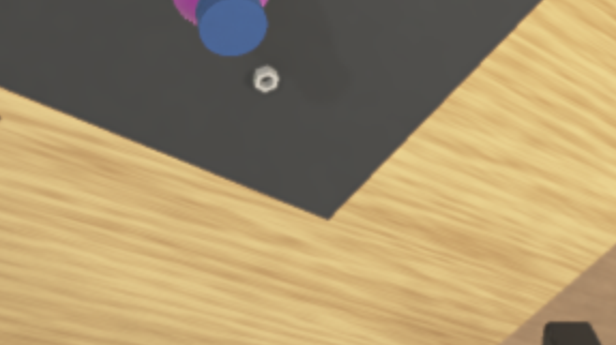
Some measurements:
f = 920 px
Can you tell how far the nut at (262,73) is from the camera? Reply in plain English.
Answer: That's 560 mm.
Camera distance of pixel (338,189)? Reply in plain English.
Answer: 651 mm or so.
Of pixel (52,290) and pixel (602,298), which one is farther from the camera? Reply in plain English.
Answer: It's pixel (602,298).
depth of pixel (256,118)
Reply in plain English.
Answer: I'd say 591 mm.
